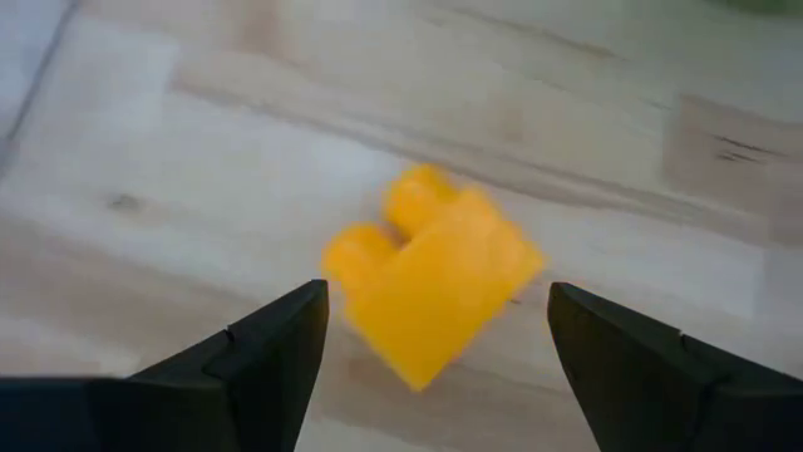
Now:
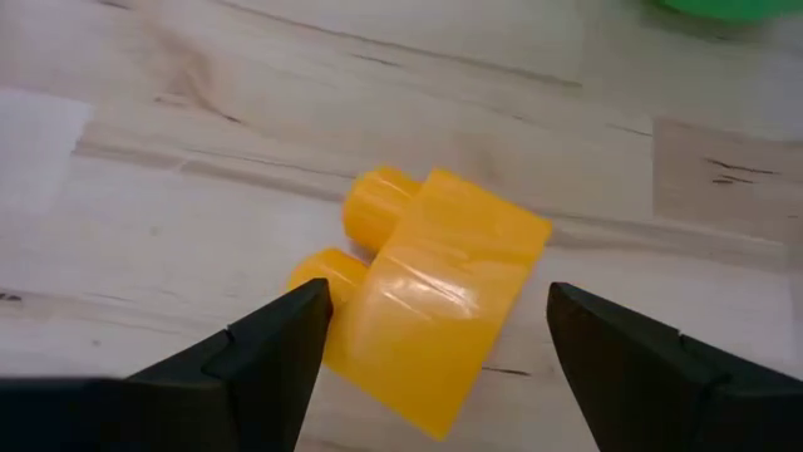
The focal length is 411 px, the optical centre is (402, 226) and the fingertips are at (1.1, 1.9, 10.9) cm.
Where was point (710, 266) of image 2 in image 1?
[698, 233]
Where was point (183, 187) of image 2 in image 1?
[255, 126]
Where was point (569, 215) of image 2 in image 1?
[579, 177]
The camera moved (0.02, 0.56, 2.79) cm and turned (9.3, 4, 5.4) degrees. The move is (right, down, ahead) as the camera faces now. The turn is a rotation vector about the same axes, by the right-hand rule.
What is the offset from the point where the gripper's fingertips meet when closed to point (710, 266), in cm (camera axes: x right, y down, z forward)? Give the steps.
Match in image 1: (698, 233)
Lens distortion: small
Corrected for the turn = (698, 233) rotated by (-9.3, -4, -5.4) degrees = (662, 273)
Shift in x = 662 − 710 = -48 px
Pixels from centre = 662 − 402 = 260 px
Depth = (focal length × move right − pixels from centre × move ahead) ÷ shift = (411 × 0.02 − 260 × 2.79) ÷ (-48) = (8.22 − 725.4) ÷ (-48) = -717.18 ÷ (-48) = 14.9 cm
Right of the camera = (x − centre x) × depth ÷ focal length = (710 − 402) × 14.9 ÷ 411 = 11.2 cm
Down from the camera = (y − centre y) × depth ÷ focal length = (266 − 226) × 14.9 ÷ 411 = 1.5 cm
Offset = (right, down, depth) − fingertips = (11.2, 1.5, 14.9) − (1.1, 1.9, 10.9) = (10.1, -0.4, 4.0) cm
Would closing now pinch that exact spot? no
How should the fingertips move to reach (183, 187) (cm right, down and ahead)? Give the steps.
Match in image 1: (255, 126)
Lens distortion: small
Corrected for the turn = (255, 126) rotated by (-9.3, -4, -5.4) degrees = (220, 208)
Shift in x = 220 − 183 = 37 px
Pixels from centre = 220 − 402 = -182 px
Depth = (focal length × move right − pixels from centre × move ahead) ÷ shift = (411 × 0.02 − (-182) × 2.79) ÷ 37 = (8.22 − (-507.78)) ÷ 37 = 516 ÷ 37 = 13.9 cm
Right of the camera = (x − centre x) × depth ÷ focal length = (183 − 402) × 13.9 ÷ 411 = -7.4 cm
Down from the camera = (y − centre y) × depth ÷ focal length = (187 − 226) × 13.9 ÷ 411 = -1.3 cm
Offset = (right, down, depth) − fingertips = (-7.4, -1.3, 13.9) − (1.1, 1.9, 10.9) = (-8.5, -3.2, 3.0) cm
Would closing now pinch that exact spot? no
